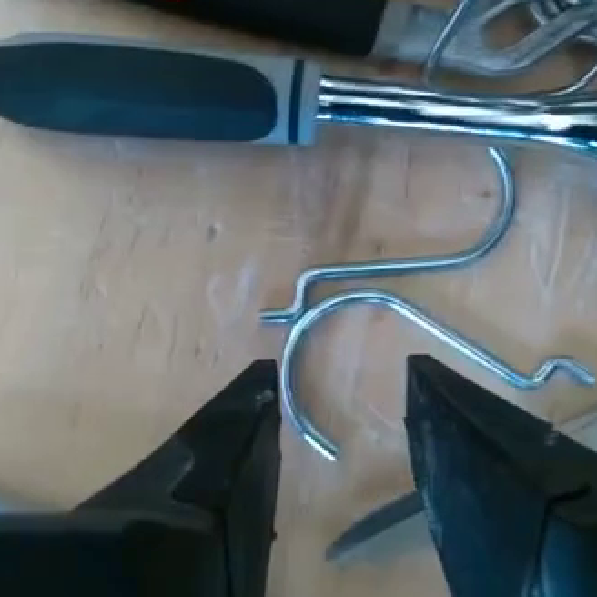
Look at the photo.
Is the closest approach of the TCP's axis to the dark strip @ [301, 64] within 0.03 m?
no
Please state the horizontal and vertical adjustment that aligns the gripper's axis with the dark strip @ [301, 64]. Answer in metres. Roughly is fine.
left: 0.01 m, then up: 0.06 m
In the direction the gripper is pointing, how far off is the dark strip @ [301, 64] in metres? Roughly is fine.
0.05 m
